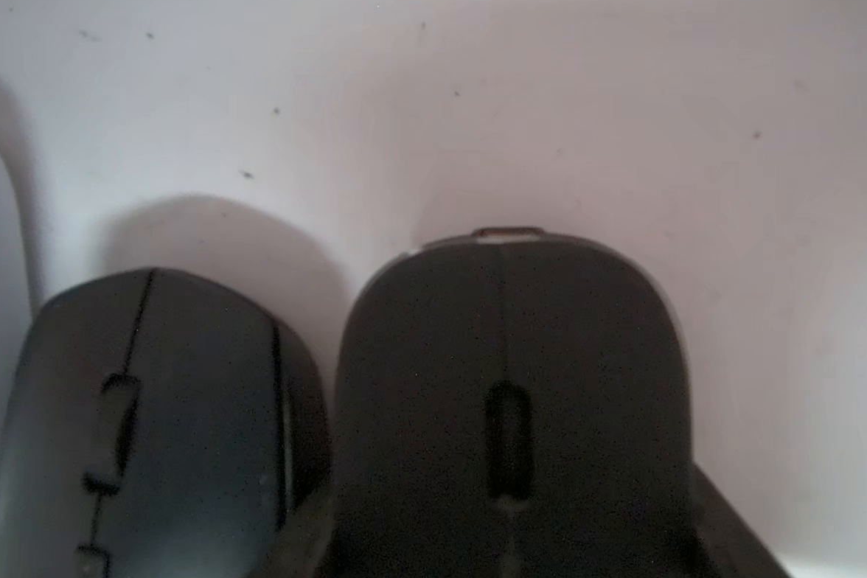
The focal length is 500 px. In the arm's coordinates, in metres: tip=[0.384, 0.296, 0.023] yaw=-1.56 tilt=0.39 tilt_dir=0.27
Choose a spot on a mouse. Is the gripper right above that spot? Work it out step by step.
Mouse: at (515, 539)
Spot straight below the gripper: (507, 508)
Offset right in the picture ≈ 0.004 m
Offset up in the picture ≈ 0.013 m, ignoring height (the point only appears below the landing spot because of the viewpoint)
Picture right, in the arm's axes = (cos(yaw), sin(yaw)) = (cos(-1.56), sin(-1.56)) = (0.011, -1.000)
Picture up, in the arm's axes = (-sin(yaw), cos(yaw)) = (1.000, 0.011)
Move = offset right · picture right + offset up · picture up = 0.004 · (0.011, -1.000) + 0.013 · (1.000, 0.011) = (0.013, -0.004) m
Goal = tip + move = (0.384, 0.296) + (0.013, -0.004) = (0.397, 0.292) m
Distance to move = √(0.013² + (-0.004)²) = 0.014 m
Lined up (within 0.02 m)? 0.014 < 0.02, so yes
